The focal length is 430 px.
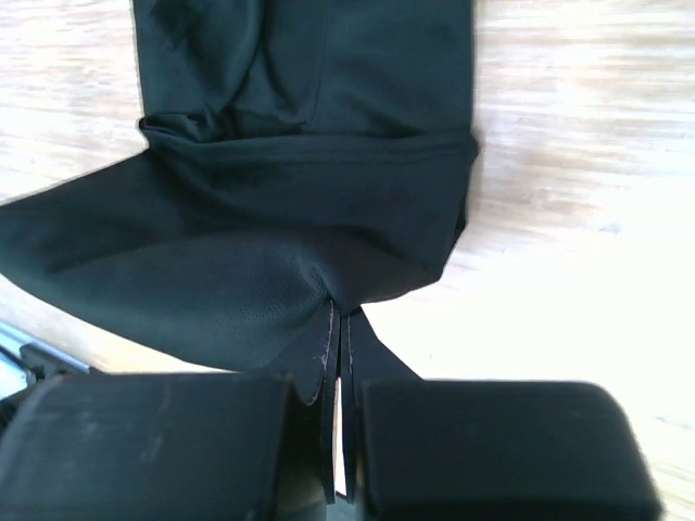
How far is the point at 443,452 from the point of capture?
3.1 centimetres

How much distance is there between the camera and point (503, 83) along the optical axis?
0.207m

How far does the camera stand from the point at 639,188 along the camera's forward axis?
192 mm

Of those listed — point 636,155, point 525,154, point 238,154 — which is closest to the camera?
point 636,155

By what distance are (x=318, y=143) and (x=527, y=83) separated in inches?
4.54

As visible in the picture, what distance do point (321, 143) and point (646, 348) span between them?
0.666ft

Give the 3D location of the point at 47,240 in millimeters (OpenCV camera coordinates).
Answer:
(-158, -10, 220)

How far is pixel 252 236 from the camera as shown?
18.1 cm

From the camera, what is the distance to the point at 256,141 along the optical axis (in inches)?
10.51

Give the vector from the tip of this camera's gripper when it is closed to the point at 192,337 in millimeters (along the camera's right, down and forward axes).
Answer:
(-63, 14, 28)

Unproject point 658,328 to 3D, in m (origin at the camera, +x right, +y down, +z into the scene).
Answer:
(0.150, 0.033, 0.204)

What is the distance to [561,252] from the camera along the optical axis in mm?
216

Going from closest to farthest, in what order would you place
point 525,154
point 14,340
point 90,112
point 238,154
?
point 525,154, point 238,154, point 90,112, point 14,340

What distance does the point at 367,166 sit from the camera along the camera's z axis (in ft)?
0.800

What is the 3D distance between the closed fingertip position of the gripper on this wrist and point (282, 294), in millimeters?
26

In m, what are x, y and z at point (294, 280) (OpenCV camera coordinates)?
(-0.021, 0.008, 0.162)

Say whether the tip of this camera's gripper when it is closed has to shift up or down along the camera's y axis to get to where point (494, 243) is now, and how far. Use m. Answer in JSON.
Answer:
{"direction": "up", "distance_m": 0.027}

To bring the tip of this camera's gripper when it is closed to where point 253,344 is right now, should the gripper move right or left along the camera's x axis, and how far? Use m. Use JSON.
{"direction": "left", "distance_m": 0.035}

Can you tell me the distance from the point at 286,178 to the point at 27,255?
0.468ft

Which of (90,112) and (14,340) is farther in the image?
(14,340)

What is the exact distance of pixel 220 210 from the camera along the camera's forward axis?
10.94 inches

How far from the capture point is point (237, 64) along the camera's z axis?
10.26 inches

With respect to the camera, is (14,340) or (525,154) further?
(14,340)

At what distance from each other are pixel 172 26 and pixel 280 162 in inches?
4.50

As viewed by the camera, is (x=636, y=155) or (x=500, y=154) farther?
(x=500, y=154)

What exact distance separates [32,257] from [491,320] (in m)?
0.245

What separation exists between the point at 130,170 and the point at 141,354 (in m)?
0.222
